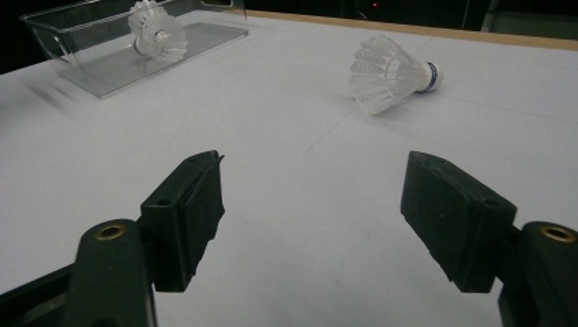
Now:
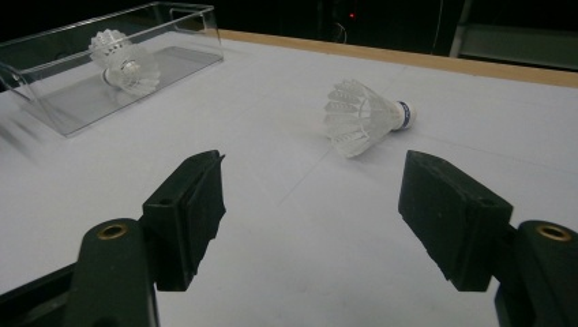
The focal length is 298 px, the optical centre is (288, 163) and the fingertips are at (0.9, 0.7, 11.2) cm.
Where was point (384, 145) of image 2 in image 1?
[410, 104]
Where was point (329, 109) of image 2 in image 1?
[354, 70]
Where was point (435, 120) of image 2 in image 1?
[462, 84]
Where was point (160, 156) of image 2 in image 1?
[188, 114]
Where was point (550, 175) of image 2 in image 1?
out of view
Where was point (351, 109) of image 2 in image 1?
[376, 70]
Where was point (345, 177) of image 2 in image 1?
[369, 132]
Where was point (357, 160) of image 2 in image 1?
[382, 117]
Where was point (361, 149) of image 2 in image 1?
[386, 107]
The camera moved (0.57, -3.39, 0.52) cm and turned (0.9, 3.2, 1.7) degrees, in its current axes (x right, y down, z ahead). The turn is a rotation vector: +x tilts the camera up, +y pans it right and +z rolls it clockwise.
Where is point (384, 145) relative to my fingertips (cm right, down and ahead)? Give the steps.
In image 1: (410, 104)
Lens distortion: small
With the camera's turn undone = (410, 104) rotated by (-0.9, -3.2, -1.7) degrees = (389, 107)
Disparity in y = 107 - 145 = -38 px
Pixels from centre = 107 - 163 = -56 px
Depth = (focal length * move down - pixels from centre * move ahead) / disparity = (298 * (-3.39) - (-56) * 0.52) / (-38) = (-1010.22 - (-29.12)) / (-38) = -981.1 / (-38) = 25.8 cm
Right of the camera = (x - centre x) * depth / focal length = (384 - 288) * 25.8 / 298 = 8.3 cm
Down from the camera = (y - centre y) * depth / focal length = (145 - 163) * 25.8 / 298 = -1.6 cm
Offset = (right, down, depth) - fingertips = (8.3, -1.6, 25.8) - (0.9, 0.7, 11.2) = (7.4, -2.3, 14.6) cm
If I closed now, would that point be between the fingertips? no
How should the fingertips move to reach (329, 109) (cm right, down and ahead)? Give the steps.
In image 1: (354, 70)
Lens distortion: small
With the camera's turn undone = (354, 70) rotated by (-0.9, -3.2, -1.7) degrees = (334, 74)
Disparity in y = 74 - 109 = -35 px
Pixels from centre = 74 - 163 = -89 px
Depth = (focal length * move down - pixels from centre * move ahead) / disparity = (298 * (-3.39) - (-89) * 0.52) / (-35) = (-1010.22 - (-46.28)) / (-35) = -963.94 / (-35) = 27.5 cm
Right of the camera = (x - centre x) * depth / focal length = (329 - 288) * 27.5 / 298 = 3.8 cm
Down from the camera = (y - centre y) * depth / focal length = (109 - 163) * 27.5 / 298 = -5.0 cm
Offset = (right, down, depth) - fingertips = (3.8, -5.0, 27.5) - (0.9, 0.7, 11.2) = (2.9, -5.7, 16.3) cm
If I closed now, would that point be between the fingertips? no
